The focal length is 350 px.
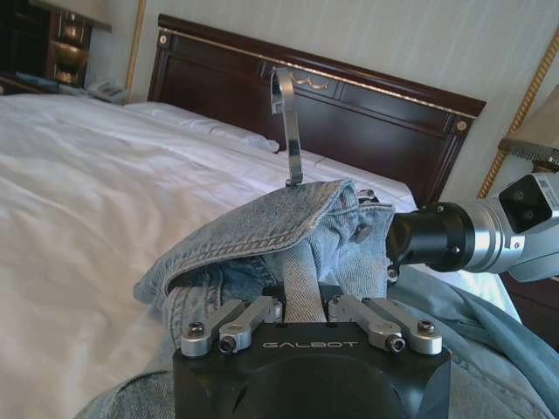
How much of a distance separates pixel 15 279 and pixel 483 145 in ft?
6.636

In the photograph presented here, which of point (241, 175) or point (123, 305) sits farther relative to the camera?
point (241, 175)

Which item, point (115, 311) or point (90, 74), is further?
point (90, 74)

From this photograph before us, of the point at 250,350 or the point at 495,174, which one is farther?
the point at 495,174

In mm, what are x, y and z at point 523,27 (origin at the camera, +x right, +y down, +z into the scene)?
(1180, -904, 1663)

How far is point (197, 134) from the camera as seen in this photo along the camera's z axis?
1.321 metres

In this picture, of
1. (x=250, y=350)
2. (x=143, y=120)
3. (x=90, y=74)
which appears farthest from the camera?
(x=90, y=74)

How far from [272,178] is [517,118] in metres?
1.421

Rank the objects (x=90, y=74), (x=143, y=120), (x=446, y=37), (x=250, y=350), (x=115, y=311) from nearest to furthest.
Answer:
(x=250, y=350), (x=115, y=311), (x=143, y=120), (x=446, y=37), (x=90, y=74)

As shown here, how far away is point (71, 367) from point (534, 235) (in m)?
0.424

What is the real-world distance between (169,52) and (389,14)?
133.0cm

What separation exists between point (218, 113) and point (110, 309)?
1.953m

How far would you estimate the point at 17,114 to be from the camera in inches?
41.89

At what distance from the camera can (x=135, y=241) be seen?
20.53 inches

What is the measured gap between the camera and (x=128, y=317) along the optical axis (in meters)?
0.362

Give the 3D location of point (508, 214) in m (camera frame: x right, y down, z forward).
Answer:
(0.202, 0.001, 0.304)

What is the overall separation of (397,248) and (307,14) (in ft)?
6.583

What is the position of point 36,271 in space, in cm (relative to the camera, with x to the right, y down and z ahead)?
(-26.4, 6.2, 36.9)

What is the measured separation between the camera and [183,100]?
2210 millimetres

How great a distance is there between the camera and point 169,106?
2.041 m

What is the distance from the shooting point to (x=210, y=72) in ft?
6.961

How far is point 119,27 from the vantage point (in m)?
2.287

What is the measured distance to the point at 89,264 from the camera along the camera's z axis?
429 mm
